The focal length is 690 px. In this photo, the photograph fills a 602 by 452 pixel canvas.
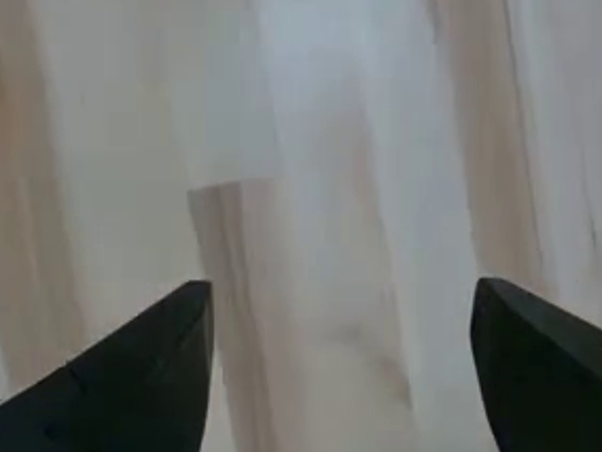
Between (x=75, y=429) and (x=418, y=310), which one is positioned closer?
(x=75, y=429)

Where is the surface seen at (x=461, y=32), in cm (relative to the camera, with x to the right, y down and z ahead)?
(7.6, -9.2, 32.4)

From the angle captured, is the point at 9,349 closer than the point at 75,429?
No

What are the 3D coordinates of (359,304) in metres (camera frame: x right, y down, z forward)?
(0.027, 0.036, 0.327)

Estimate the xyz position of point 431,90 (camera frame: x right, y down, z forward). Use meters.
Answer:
(0.061, -0.064, 0.324)

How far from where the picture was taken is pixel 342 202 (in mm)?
319

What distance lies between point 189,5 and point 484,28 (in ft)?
0.46

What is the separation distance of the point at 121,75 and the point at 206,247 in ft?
0.27

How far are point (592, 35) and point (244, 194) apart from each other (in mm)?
192

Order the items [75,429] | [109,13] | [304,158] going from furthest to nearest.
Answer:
[304,158] → [109,13] → [75,429]

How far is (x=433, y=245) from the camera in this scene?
0.33m

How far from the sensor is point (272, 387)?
32.1 cm

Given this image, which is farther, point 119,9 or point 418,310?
point 418,310

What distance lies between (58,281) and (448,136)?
18.9cm

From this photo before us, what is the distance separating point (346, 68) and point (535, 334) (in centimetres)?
24.1

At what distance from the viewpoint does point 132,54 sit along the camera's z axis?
0.29m

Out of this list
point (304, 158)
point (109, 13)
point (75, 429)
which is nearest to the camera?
point (75, 429)

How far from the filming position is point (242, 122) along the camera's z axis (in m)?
0.30

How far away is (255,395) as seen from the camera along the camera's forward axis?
0.32 m

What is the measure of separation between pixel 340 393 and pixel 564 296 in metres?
0.12

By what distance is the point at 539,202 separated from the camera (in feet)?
1.13

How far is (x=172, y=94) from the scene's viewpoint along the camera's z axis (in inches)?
11.60

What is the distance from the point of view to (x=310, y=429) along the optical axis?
0.33 meters
